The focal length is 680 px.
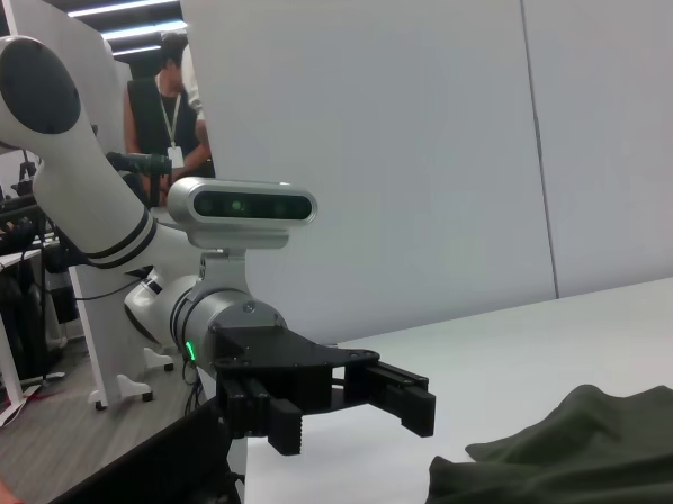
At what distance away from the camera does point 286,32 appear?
796mm

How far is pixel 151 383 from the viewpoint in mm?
3352

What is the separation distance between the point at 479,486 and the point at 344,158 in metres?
0.490

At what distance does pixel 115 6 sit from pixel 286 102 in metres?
4.293

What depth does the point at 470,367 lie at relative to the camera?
2.182ft

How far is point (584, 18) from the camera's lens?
2.671 ft

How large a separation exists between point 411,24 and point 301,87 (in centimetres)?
14.9

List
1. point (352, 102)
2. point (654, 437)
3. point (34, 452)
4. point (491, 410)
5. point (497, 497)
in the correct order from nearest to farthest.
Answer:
point (497, 497), point (654, 437), point (491, 410), point (352, 102), point (34, 452)

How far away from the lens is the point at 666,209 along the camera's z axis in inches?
33.81

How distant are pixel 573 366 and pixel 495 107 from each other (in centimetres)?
34.8

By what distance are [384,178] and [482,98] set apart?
15.2cm

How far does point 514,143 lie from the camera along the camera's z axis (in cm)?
83.5

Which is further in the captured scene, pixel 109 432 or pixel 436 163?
pixel 109 432

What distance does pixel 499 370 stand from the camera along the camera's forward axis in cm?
64.1

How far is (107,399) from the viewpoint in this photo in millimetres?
3044

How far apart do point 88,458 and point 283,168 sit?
2.137 metres

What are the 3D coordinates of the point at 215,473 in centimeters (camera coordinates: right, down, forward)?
(-13.4, 24.6, 76.8)

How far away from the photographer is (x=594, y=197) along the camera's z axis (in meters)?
0.852

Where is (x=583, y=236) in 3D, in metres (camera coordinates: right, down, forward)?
(0.312, -0.019, 0.860)

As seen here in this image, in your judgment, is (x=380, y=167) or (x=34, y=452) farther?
(x=34, y=452)

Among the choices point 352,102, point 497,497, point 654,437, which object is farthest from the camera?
point 352,102

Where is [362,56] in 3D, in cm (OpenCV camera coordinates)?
(3.1, -23.1, 80.6)

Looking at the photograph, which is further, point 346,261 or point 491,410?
point 346,261
